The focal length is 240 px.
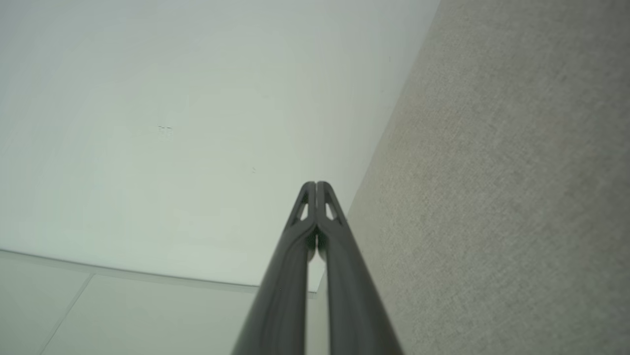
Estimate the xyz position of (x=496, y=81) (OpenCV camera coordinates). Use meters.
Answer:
(0.139, -0.071, 0.178)

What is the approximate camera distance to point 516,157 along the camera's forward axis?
0.499 ft

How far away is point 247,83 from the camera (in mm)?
570

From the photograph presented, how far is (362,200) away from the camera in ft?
1.422

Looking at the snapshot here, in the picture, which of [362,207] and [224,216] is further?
[224,216]

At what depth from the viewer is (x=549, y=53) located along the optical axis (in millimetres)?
142

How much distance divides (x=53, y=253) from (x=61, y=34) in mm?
844

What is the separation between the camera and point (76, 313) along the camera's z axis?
2.373 ft

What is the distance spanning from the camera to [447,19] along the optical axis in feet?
0.860

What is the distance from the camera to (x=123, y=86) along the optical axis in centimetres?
59.2

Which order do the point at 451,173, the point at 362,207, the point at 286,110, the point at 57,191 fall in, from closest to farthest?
the point at 451,173 < the point at 362,207 < the point at 286,110 < the point at 57,191

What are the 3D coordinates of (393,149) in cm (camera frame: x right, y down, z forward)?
(11.2, -3.7, 33.9)

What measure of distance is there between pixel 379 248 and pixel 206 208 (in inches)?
25.55

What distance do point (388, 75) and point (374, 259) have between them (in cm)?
41.7

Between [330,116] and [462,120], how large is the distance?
0.423 m

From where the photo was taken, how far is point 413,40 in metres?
0.508

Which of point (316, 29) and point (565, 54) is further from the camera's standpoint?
point (316, 29)

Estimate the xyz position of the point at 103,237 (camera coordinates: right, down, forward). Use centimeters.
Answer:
(-78.6, 23.1, 87.5)

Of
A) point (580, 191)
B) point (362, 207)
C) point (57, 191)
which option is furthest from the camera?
point (57, 191)

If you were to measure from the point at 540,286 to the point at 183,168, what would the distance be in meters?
0.781

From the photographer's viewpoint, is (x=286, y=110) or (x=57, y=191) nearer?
(x=286, y=110)

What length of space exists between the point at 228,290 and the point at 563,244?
1.053 metres

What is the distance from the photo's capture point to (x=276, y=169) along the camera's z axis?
0.701 m
